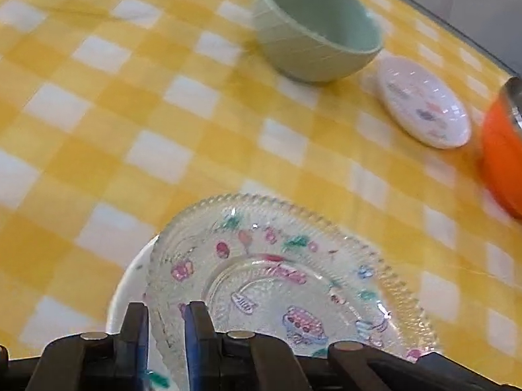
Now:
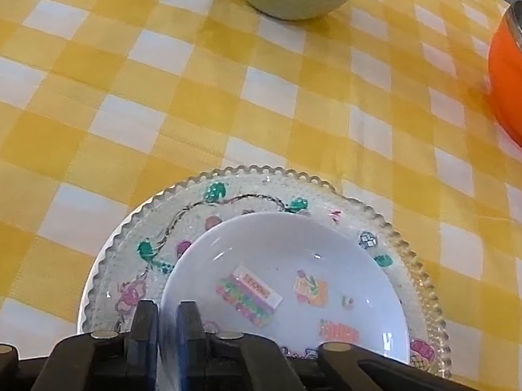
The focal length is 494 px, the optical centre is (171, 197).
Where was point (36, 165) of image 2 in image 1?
[78, 183]
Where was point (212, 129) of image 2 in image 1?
[231, 170]
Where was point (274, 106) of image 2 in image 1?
[286, 155]
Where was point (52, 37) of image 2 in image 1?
[98, 71]
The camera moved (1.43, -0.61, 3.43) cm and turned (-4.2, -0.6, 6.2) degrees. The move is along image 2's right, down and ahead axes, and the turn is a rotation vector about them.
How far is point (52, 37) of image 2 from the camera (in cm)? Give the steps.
Match in image 1: (98, 71)
Lens distortion: too large to triangulate
Estimated depth ≈ 25.8 cm
